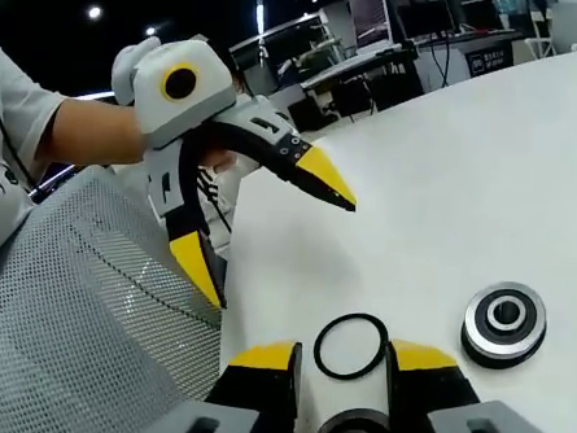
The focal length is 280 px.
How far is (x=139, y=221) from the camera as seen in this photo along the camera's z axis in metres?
0.247

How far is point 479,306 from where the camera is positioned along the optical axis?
0.102m

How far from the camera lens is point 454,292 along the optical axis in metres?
0.134

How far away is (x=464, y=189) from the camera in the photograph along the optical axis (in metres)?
0.200

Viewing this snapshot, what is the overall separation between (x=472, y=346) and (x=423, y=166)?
21.4 centimetres

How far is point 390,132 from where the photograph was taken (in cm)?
38.7

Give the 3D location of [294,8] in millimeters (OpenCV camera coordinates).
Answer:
(-45, -3326, 3482)

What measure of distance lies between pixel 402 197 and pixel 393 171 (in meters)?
0.058

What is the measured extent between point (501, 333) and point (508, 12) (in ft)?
8.532

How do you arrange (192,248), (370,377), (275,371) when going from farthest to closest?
(192,248) > (370,377) > (275,371)

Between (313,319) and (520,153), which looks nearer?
(313,319)

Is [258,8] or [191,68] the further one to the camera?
[258,8]

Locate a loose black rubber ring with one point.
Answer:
(318, 348)

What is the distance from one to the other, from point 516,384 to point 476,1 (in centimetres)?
344.8

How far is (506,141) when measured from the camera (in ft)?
0.732

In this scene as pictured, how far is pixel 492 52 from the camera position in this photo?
4.271ft

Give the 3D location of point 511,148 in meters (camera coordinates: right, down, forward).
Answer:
(0.229, -0.072, 0.209)

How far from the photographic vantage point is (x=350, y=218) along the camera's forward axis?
251mm
